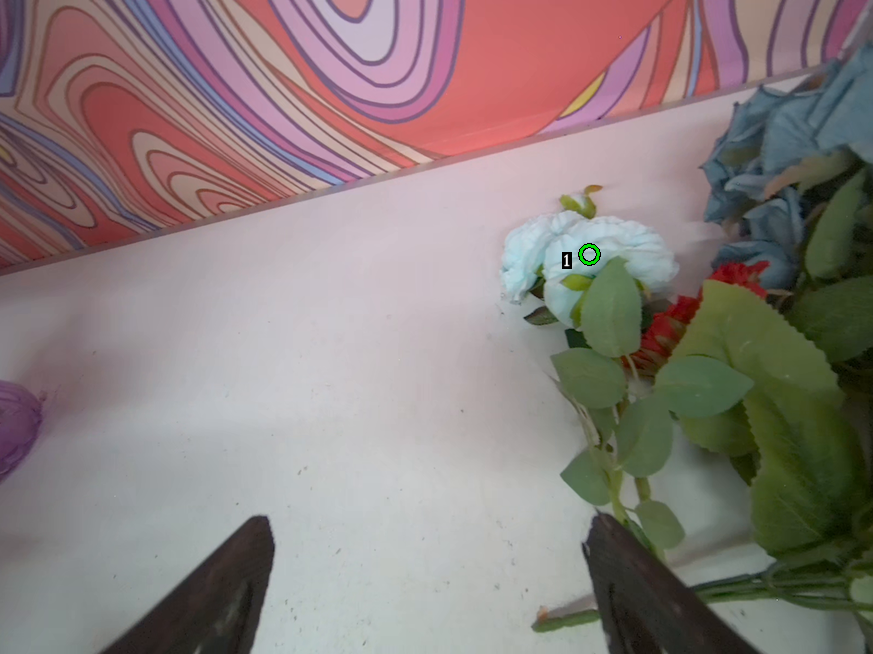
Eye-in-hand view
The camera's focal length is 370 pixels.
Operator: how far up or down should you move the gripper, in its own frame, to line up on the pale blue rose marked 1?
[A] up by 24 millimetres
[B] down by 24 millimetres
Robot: [A] up by 24 millimetres
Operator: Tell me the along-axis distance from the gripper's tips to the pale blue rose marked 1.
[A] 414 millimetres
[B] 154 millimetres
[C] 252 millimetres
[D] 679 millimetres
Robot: [B] 154 millimetres
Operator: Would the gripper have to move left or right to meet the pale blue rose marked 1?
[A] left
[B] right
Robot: [B] right
